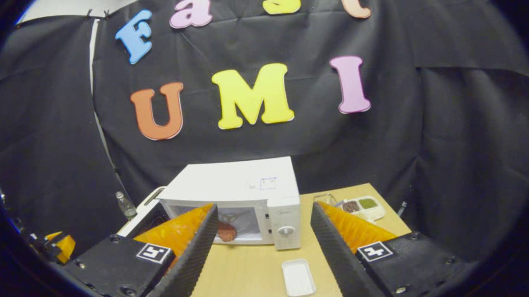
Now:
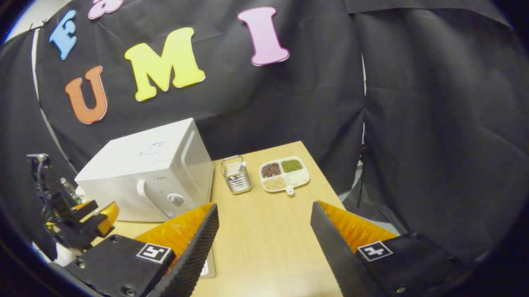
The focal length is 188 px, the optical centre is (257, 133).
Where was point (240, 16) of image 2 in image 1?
[332, 62]
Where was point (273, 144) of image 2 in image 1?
[347, 184]
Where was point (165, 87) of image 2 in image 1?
[252, 121]
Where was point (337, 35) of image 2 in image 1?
[405, 88]
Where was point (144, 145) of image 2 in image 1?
[249, 179]
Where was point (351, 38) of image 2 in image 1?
[415, 91]
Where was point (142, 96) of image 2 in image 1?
[226, 125]
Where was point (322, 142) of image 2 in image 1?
[382, 185]
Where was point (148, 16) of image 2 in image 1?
[241, 42]
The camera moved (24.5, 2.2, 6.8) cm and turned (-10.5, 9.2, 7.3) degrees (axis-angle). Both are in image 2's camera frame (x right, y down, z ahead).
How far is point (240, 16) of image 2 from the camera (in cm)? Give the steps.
Same point in image 1: (332, 62)
Lens distortion: too large to triangulate
Depth by eye ≈ 67.8 cm
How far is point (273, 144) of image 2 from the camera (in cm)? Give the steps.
Same point in image 1: (347, 184)
Lens distortion: too large to triangulate
Depth by eye ≈ 93.5 cm
